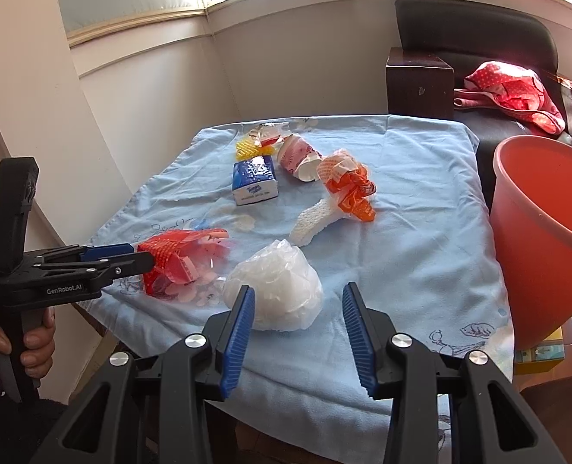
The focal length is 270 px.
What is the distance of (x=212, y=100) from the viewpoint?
132.5 centimetres

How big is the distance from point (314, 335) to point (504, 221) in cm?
21.7

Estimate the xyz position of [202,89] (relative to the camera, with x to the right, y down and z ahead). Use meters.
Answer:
(-0.457, -0.761, 1.240)

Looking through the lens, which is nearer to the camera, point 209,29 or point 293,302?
point 293,302

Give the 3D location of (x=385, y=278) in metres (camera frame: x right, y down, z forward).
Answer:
(0.077, 0.037, 0.196)

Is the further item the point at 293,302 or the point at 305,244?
the point at 305,244

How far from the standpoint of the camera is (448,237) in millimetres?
206

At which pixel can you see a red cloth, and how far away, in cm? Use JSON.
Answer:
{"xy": [508, 89], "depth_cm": 57.7}

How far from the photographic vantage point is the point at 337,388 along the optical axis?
12.9 centimetres

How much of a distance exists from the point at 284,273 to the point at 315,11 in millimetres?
1369

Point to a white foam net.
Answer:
(314, 221)

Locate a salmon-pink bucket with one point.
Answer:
(556, 235)

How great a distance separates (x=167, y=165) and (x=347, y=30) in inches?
42.69

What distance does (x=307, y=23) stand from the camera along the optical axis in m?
1.019

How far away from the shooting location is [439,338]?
14.5 cm

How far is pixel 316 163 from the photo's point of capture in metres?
0.305

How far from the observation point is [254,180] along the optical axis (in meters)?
0.309

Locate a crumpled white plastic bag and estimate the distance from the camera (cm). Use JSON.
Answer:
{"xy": [273, 285], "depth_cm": 15.7}

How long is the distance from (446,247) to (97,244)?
0.449 meters

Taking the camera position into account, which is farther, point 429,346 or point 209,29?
point 209,29

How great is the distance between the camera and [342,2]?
0.887 m
